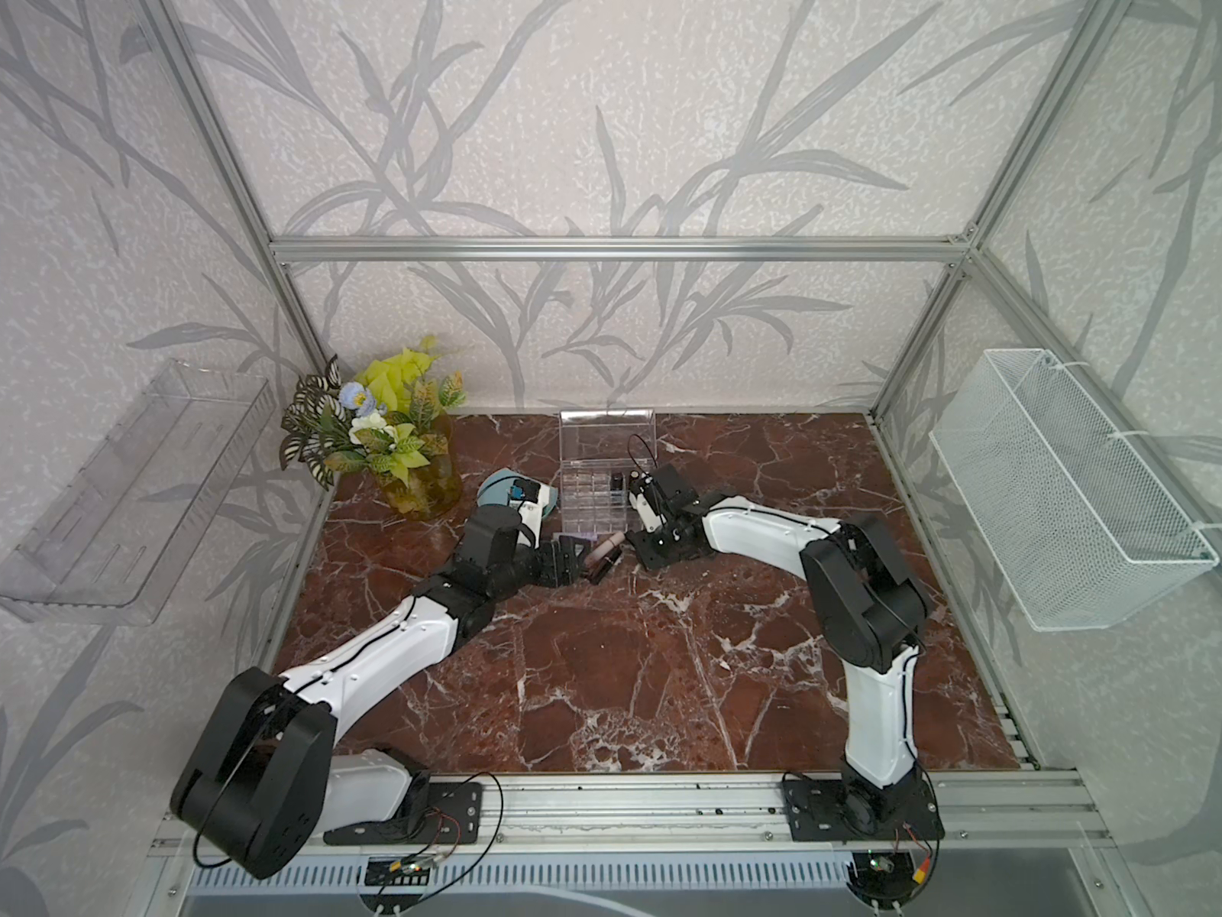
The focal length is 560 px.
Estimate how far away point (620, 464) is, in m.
1.042
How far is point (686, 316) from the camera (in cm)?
110.0
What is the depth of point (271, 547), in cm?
100.8
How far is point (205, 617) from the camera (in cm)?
83.7
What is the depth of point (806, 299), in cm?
106.7
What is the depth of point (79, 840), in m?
0.627
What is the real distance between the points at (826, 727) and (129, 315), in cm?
109.4
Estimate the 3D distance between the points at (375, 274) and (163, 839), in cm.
89.7
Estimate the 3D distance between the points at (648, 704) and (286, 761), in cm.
55.1
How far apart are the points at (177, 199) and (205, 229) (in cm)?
6.0
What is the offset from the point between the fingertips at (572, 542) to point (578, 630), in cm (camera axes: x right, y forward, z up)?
0.8, 6.2, -15.2
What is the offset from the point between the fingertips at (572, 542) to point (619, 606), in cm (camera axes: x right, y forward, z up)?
7.6, 8.8, -12.0
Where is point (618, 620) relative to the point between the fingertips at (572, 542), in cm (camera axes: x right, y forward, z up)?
7.4, 7.5, -13.9
